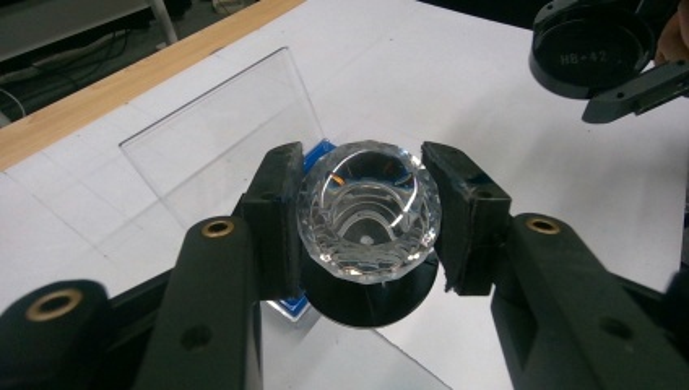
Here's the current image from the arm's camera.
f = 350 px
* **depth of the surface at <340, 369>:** 20.6 centimetres
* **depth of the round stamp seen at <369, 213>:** 9.7 centimetres
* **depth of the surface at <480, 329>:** 22.2 centimetres
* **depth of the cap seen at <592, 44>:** 17.8 centimetres
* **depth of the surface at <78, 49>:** 158.4 centimetres
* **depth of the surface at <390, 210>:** 9.7 centimetres
